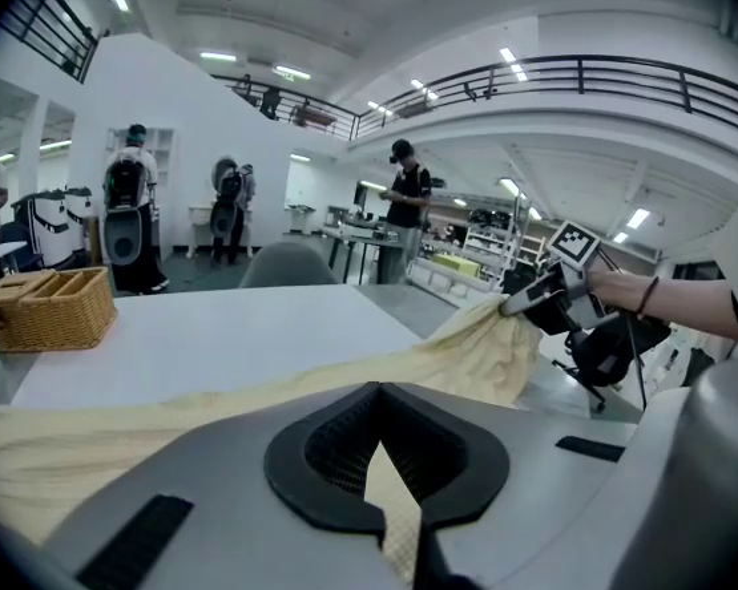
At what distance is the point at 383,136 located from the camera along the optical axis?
3.41m

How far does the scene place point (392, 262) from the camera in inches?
78.22

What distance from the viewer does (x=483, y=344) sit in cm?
30.9

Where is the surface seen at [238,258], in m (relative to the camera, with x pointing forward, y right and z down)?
(2.787, -2.020, -0.545)

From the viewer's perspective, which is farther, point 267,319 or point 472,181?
point 472,181

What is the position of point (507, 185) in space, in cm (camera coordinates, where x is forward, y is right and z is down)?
(323.2, 280.2, -221.0)

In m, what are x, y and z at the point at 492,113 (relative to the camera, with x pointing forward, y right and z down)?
(1.689, 1.533, -2.259)

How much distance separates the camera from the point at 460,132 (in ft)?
7.09

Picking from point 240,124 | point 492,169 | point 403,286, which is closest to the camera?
point 403,286

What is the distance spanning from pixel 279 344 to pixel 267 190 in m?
3.64

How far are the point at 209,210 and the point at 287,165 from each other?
153.2 cm

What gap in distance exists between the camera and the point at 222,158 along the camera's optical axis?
2351 millimetres

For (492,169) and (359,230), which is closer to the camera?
(359,230)

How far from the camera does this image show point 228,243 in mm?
2823

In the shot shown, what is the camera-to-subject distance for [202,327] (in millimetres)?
302

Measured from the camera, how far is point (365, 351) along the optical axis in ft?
1.15

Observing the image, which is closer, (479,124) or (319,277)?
(319,277)

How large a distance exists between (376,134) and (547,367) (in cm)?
478.2

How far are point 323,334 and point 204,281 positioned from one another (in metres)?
2.42

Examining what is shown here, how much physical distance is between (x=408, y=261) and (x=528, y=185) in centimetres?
346.0

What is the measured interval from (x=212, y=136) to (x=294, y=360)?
12.537ft

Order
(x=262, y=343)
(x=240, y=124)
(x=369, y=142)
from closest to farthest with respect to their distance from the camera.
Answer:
1. (x=262, y=343)
2. (x=240, y=124)
3. (x=369, y=142)

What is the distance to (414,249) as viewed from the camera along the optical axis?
82.31 inches
